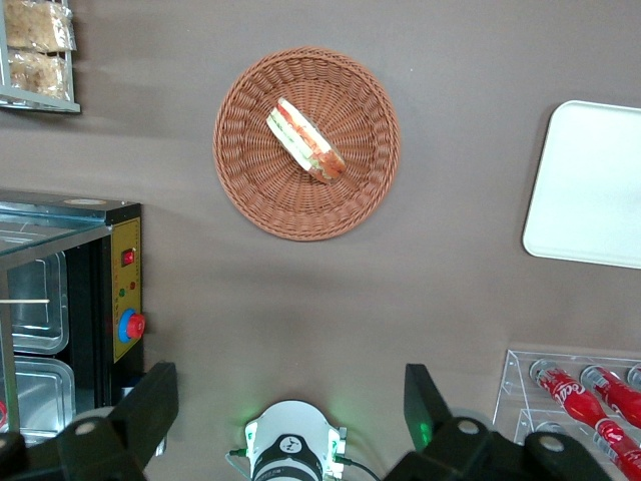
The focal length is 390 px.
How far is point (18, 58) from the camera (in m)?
0.582
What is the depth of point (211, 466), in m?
0.800
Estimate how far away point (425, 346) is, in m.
0.737
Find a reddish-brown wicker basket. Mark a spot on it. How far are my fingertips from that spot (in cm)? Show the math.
Where the fingertips would meet: at (294, 370), depth: about 16.3 cm
Reddish-brown wicker basket: at (333, 89), depth: about 62.7 cm
Forward = object depth - fingertip depth = 62.7 - 16.3 = 46.4 cm
Right of the fingertips: about 2.8 cm
Down from the fingertips: about -30.5 cm
Total distance = sqrt(forward^2 + right^2 + down^2) = sqrt(46.4^2 + 2.8^2 + (-30.5)^2) = 55.6 cm
